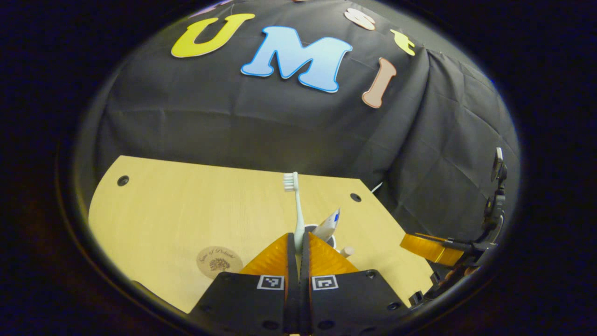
Checking: how far is the surface at (389, 106) from my camera right now in cm? Return JSON.

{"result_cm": 64.1}

Is it the surface at (209, 83) or the surface at (393, 229) that's closer to the camera? Return JSON.

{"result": "surface at (209, 83)"}

Report the depth value at the surface at (344, 83). I need it in cm. Return JSON.

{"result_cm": 54.2}

Find the depth of the surface at (204, 237). I need it in cm. Return JSON.

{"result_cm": 26.0}

which one is more distant the surface at (200, 115) or the surface at (326, 131)
Return JSON.

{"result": "surface at (326, 131)"}

If I drew a straight line from the surface at (209, 83) to the surface at (200, 115), how long would it be in cm? Return JSON.

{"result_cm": 15.1}

Estimate the real-world distance between the surface at (344, 83) and the surface at (204, 237). I need it in cm. Return JSON.

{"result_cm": 79.7}

Report the point-to-point distance between the surface at (393, 229) and the surface at (326, 131). I need it in cm. Return JSON.

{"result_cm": 57.8}

